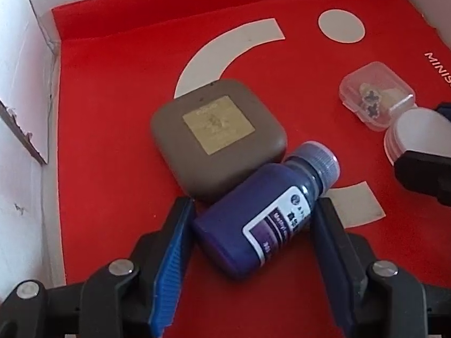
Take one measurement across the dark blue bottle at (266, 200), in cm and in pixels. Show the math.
Actual size: about 2.5 cm
Opposite edges: (248, 177), (294, 234)
Apparent size = sqrt((294 - 248)^2 + (234 - 177)^2) = 73 px
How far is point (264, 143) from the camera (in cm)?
12.9
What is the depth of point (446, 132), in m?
0.144
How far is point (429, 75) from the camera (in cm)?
18.9
